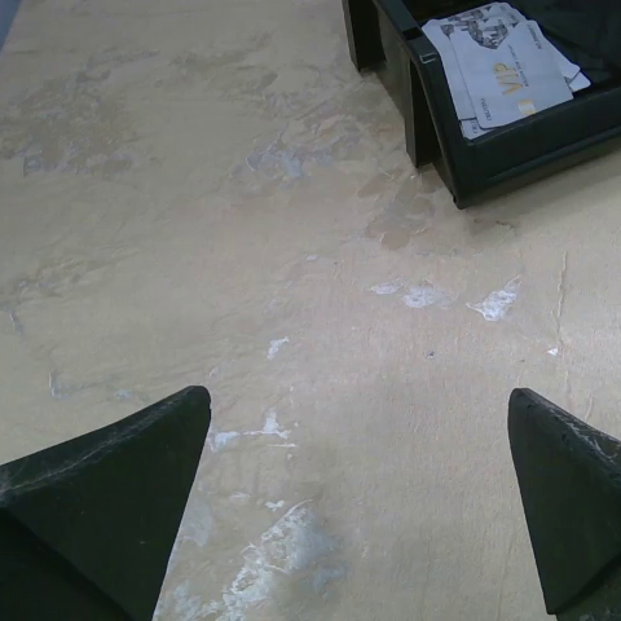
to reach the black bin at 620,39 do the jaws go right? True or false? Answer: True
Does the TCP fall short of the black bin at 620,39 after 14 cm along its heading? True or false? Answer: True
